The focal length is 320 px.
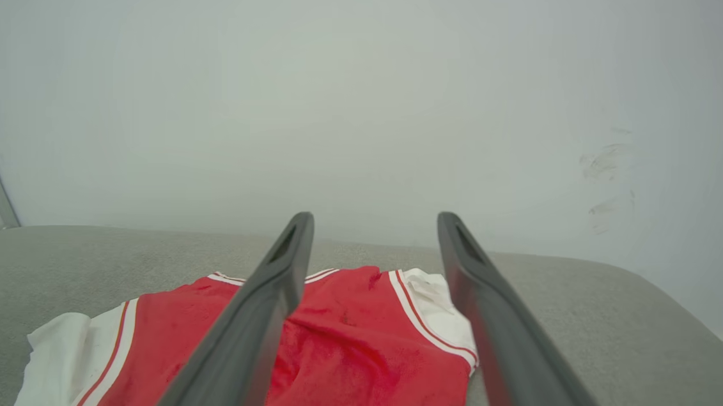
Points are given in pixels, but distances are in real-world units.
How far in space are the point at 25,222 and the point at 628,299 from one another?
4.146 ft

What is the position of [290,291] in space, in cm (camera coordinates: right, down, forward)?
(-1.9, 2.4, 8.4)

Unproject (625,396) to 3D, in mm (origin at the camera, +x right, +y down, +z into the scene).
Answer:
(214, 158, 234)

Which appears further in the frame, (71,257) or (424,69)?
(424,69)

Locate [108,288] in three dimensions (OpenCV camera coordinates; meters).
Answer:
(-0.290, 0.099, 0.355)

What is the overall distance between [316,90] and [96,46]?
0.445 m

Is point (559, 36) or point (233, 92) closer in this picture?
point (559, 36)

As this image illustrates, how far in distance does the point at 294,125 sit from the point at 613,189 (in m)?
0.613

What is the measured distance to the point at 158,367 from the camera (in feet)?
0.826

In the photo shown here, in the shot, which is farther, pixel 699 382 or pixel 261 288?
pixel 699 382

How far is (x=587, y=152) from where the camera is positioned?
541mm

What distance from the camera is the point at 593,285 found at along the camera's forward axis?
1.240 ft

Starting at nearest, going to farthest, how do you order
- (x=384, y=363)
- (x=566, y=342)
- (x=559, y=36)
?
(x=384, y=363)
(x=566, y=342)
(x=559, y=36)

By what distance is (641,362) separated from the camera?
0.872 ft

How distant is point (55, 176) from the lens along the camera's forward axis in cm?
71.7

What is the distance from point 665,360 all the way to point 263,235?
654 millimetres

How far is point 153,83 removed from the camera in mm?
607

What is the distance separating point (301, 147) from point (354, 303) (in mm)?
378

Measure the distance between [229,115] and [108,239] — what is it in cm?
29.5

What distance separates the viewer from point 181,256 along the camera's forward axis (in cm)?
43.0

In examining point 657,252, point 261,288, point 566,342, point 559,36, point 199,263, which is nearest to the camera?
point 261,288

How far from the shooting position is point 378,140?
584 millimetres

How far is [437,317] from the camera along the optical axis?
0.992 feet
